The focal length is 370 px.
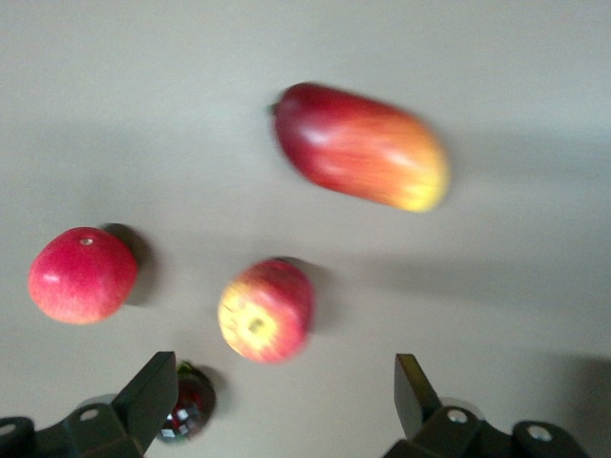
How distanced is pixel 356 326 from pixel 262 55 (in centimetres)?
22.6

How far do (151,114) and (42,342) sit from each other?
10.99 inches

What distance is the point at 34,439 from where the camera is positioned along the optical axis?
0.100m

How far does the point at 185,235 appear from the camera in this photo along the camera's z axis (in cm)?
32.1

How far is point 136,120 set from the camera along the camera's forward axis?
303mm

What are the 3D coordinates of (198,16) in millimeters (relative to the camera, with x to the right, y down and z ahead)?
(-82, -160, 271)

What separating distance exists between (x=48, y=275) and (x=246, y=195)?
0.534 ft

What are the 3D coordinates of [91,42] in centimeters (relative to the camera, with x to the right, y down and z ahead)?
(-17.4, -15.3, 29.4)

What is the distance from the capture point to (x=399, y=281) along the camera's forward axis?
0.294 m

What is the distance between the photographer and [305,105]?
22.6 cm

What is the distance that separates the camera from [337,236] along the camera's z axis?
0.295 metres

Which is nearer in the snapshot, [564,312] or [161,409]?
[161,409]

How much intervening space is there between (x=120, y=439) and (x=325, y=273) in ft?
0.739

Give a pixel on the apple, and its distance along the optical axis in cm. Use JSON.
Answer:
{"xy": [265, 310], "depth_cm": 25.4}

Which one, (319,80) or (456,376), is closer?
(319,80)

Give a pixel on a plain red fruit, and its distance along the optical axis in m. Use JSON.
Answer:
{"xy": [82, 275], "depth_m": 0.281}

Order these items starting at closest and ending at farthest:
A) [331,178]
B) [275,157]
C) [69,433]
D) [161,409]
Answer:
[69,433]
[161,409]
[331,178]
[275,157]

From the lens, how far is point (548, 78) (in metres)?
0.239

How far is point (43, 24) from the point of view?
29.8 cm
